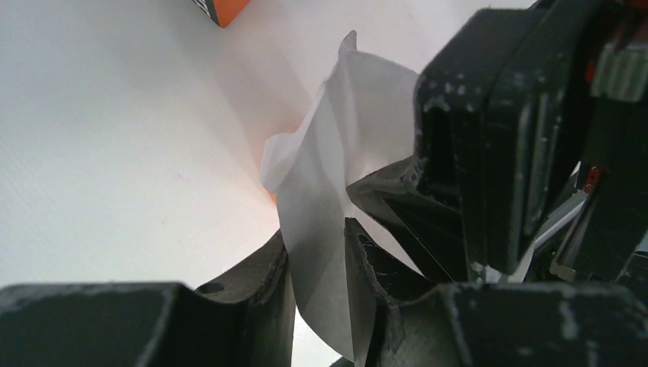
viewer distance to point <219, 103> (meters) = 0.306
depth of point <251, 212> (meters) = 0.323
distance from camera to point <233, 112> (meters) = 0.309
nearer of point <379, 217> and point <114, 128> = point <379, 217>
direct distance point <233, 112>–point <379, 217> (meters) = 0.216
